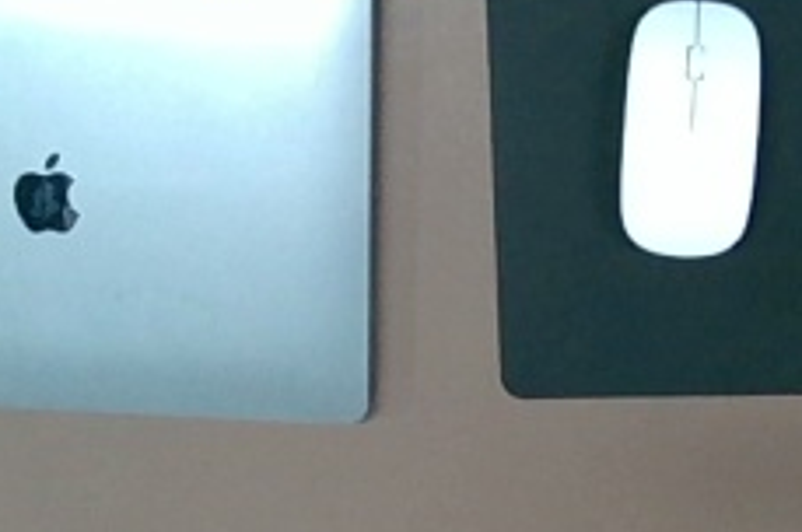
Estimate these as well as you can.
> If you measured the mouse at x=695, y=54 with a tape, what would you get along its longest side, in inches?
4 inches
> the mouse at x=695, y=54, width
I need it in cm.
6 centimetres
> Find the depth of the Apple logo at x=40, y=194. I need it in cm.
62 centimetres
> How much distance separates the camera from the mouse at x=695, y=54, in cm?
59 centimetres
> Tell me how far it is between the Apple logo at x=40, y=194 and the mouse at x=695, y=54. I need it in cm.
30 centimetres
